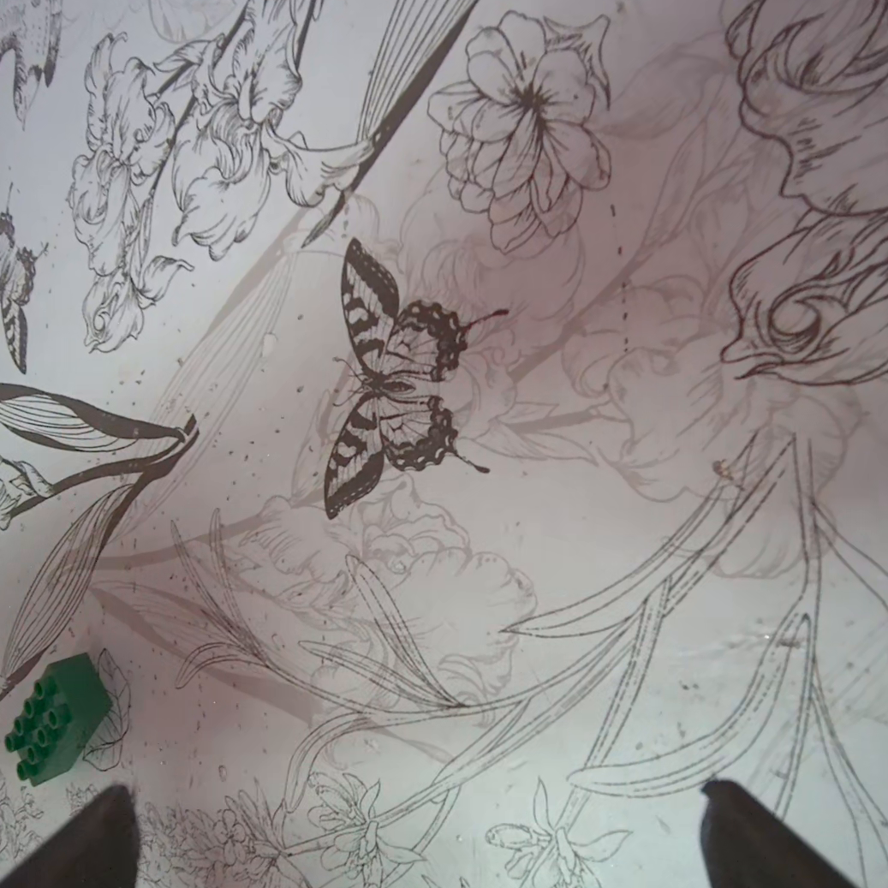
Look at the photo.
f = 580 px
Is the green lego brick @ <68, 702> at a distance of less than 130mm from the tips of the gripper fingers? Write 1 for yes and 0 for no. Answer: 0
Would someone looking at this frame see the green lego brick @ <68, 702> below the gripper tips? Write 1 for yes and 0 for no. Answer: 0
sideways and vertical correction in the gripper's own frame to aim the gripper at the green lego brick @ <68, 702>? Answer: 173mm left / 127mm down
